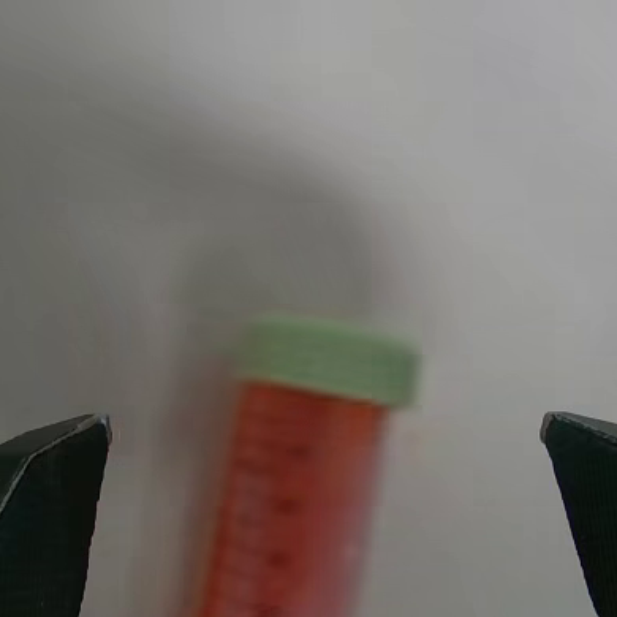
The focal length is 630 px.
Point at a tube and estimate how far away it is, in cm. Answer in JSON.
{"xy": [279, 586], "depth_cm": 11.5}
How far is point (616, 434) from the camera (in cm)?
8.2
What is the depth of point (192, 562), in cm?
12.4
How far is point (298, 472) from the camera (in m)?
0.116
